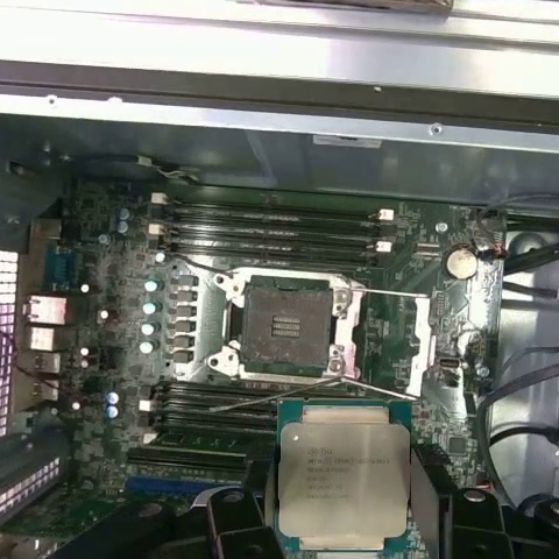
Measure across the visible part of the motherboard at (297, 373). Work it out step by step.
Physical size ≈ 30.6 cm
Edges: (30, 355), (488, 386)
Size in the image = √((488 - 30)² + (386 - 355)²) = 459 px
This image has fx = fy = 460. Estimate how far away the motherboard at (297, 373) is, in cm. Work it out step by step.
Distance from the camera = focal length · physical size / size in the image = 460 · 30.6 / 459 = 30.7 cm
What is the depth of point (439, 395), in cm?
31.6
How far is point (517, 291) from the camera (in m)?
0.33
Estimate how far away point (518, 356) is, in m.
0.33
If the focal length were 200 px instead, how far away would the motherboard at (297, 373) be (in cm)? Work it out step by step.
Distance from the camera = focal length · physical size / size in the image = 200 · 30.6 / 459 = 13.3 cm
